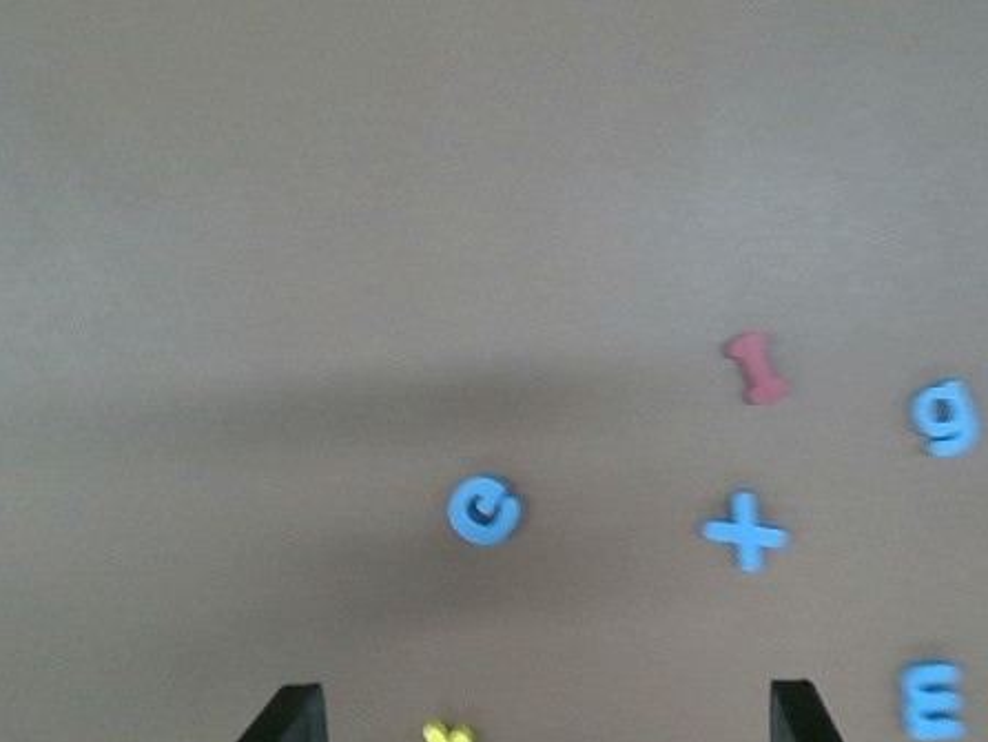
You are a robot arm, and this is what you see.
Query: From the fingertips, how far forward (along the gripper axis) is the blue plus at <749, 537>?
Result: Approximately 230 mm
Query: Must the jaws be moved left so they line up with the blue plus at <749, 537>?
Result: No
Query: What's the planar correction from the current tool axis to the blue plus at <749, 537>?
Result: Right by 80 mm, down by 35 mm
